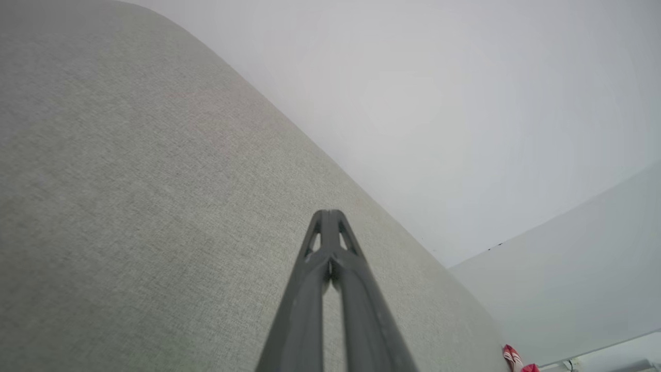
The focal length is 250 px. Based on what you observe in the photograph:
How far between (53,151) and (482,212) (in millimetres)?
882

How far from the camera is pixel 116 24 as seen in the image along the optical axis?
0.290m

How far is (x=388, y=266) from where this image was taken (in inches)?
13.77

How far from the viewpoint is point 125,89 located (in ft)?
0.760

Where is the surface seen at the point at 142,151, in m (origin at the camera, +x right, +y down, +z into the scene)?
(-0.151, -0.023, 0.202)

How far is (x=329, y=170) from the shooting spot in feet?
1.366

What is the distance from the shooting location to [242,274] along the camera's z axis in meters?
0.200

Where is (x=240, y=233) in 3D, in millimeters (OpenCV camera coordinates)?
(-76, 48, 219)

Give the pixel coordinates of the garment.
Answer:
(516, 358)

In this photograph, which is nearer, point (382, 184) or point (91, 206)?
point (91, 206)

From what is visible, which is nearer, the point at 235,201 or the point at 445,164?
the point at 235,201

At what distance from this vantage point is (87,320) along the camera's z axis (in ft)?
0.425

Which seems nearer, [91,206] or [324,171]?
[91,206]

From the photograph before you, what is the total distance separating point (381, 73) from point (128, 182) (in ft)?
1.725

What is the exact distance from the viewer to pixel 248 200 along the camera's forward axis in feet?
0.810

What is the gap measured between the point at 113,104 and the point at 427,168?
2.162ft

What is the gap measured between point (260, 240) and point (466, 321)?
412 millimetres

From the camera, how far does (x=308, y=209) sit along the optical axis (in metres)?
0.303
